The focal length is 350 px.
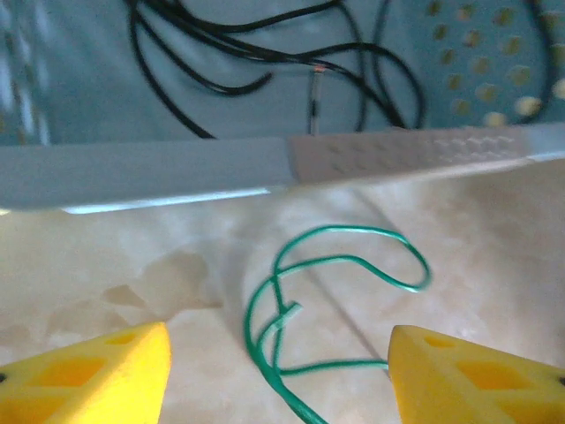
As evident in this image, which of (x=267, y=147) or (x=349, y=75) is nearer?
(x=267, y=147)

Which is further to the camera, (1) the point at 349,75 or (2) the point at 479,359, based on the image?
(1) the point at 349,75

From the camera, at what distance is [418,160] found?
8.5 centimetres

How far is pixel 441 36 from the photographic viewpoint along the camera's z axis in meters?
0.19

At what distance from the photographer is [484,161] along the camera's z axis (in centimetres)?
9.4

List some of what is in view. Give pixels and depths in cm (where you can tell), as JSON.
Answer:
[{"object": "black cables", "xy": [272, 56]}, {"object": "blue basket", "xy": [177, 173], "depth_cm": 6.3}]

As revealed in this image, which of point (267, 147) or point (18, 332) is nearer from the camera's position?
point (267, 147)

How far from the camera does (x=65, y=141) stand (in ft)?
0.44

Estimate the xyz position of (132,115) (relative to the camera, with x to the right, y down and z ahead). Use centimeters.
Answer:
(-6.0, -4.2, 14.5)

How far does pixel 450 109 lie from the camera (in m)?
0.19

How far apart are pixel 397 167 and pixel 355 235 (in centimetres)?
9.6

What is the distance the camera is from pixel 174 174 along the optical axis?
0.207ft

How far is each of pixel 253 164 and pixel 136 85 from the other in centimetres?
10.6

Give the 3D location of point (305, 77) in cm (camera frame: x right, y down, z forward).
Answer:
(1.5, -7.1, 17.8)

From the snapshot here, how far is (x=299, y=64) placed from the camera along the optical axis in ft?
0.58

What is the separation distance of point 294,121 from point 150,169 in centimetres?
12.2

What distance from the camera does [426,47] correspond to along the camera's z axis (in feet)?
0.65

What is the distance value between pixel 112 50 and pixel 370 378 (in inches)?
7.38
